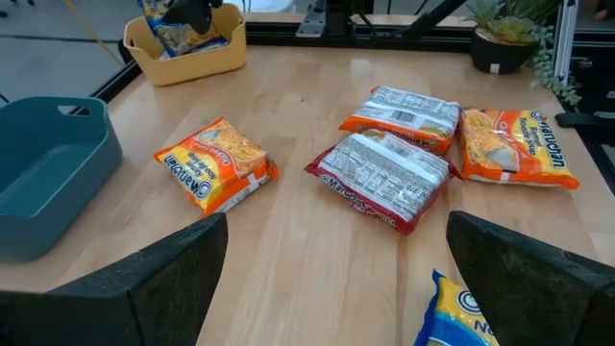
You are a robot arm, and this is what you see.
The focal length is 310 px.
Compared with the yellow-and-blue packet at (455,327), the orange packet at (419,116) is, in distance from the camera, farther.
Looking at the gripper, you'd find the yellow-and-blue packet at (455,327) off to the right in this shot.
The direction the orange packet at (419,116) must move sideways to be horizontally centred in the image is left.
